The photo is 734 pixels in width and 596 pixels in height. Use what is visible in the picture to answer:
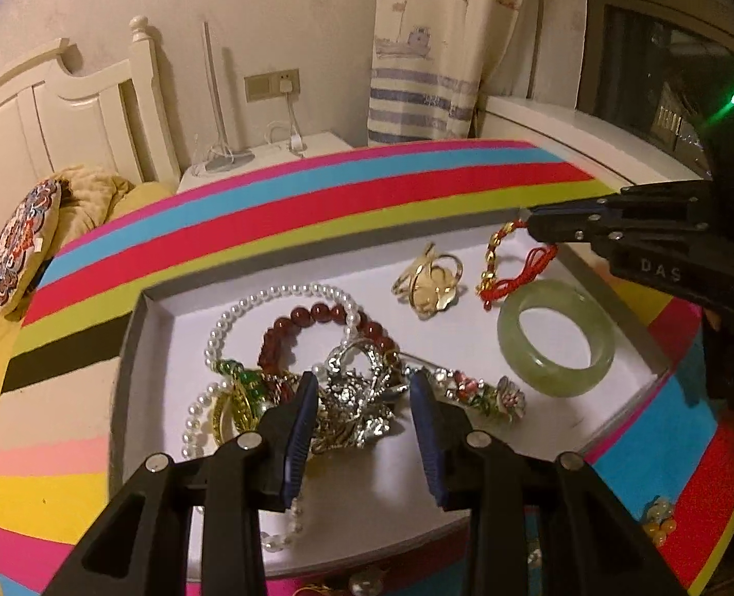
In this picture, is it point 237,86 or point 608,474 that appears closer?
point 608,474

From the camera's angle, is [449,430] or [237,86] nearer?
[449,430]

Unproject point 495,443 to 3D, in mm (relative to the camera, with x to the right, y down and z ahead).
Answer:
(36, 40, 76)

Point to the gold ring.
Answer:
(429, 286)

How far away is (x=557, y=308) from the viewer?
18.6 cm

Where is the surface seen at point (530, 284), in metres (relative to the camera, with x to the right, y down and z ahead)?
(0.100, -0.008, 0.177)

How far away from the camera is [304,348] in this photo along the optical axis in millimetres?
174

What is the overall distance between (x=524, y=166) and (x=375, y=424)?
418mm

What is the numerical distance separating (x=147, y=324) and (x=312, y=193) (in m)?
0.21

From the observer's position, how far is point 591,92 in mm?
596

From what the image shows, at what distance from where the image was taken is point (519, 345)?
0.496ft

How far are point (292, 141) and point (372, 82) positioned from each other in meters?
0.28

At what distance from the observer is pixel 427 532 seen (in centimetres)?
8.5

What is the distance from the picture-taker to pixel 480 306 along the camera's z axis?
0.638ft

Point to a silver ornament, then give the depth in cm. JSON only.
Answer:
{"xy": [358, 402], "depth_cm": 13.5}

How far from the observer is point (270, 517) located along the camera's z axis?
0.357 ft

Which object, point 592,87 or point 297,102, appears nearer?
point 592,87

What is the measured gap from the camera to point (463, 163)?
0.38m

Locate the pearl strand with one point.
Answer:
(283, 294)

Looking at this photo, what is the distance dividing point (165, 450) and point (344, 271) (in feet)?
0.52

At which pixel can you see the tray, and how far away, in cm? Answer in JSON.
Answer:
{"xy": [129, 356], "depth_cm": 13.8}
